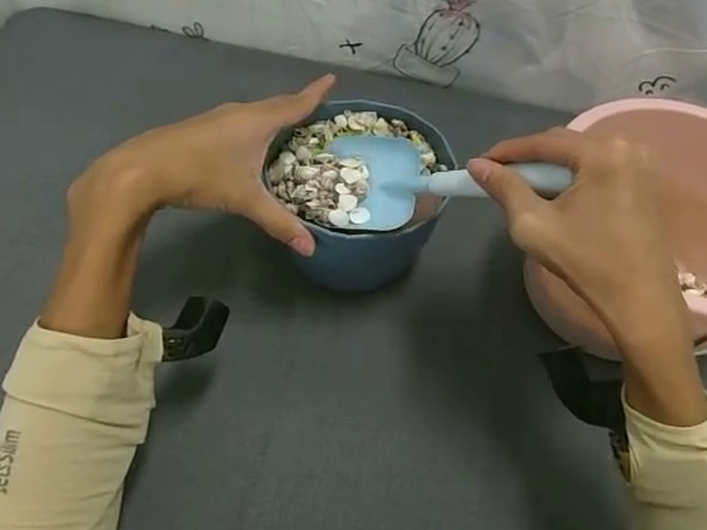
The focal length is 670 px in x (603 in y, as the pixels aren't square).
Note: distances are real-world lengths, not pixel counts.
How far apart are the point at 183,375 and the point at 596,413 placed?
286 mm

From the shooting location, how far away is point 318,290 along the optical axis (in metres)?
0.55

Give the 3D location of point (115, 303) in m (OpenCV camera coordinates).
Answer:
(-0.130, 0.022, 0.390)

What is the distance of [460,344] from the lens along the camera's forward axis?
538 mm

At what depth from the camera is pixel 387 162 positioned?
1.448 ft

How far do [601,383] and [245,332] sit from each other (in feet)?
0.87

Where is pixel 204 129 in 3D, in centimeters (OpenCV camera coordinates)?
(-8.8, -9.0, 40.0)

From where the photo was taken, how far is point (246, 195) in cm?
41.2

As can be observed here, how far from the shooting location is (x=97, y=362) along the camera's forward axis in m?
0.37

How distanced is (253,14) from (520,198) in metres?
0.45

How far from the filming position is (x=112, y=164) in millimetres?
377

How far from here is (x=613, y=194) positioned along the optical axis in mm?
309

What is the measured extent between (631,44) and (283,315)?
41.8 centimetres

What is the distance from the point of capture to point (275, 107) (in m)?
0.43

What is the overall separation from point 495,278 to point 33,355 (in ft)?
1.14

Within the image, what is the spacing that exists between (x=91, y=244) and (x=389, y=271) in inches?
9.52

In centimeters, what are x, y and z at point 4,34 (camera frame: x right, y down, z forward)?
(-35.6, -26.2, 69.2)

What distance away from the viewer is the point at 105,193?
37.0 cm
